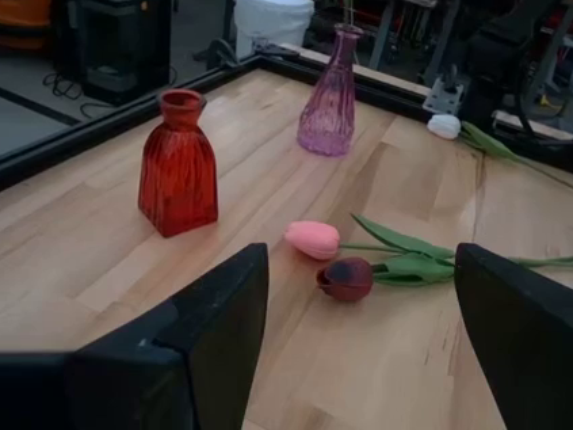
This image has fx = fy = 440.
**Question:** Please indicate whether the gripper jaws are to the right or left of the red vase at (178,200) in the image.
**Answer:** Right

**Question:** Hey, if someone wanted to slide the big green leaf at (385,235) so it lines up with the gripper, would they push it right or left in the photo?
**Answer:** Left

